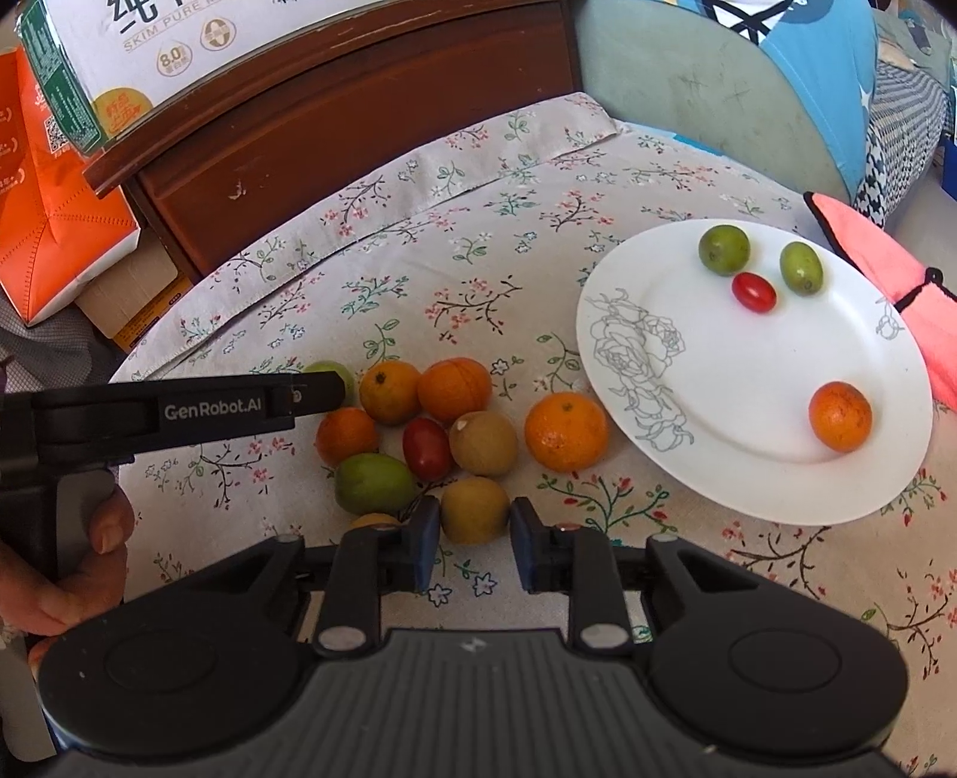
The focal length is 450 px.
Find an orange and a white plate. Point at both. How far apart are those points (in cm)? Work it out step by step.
Orange: pixel (566, 428), depth ≈ 16.9 cm
White plate: pixel (709, 385), depth ≈ 18.9 cm
Gap across the image ≈ 7.7 cm
Depth gap = 18.9 - 16.9 = 2.0 cm
Distance = sqrt(gap across the image^2 + depth gap^2) = sqrt(7.7^2 + 2.0^2) = 8.0 cm
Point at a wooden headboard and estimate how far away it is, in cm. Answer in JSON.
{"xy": [307, 114], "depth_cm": 28.6}
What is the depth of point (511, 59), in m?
0.345
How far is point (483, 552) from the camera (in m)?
0.173
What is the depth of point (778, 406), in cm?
17.4
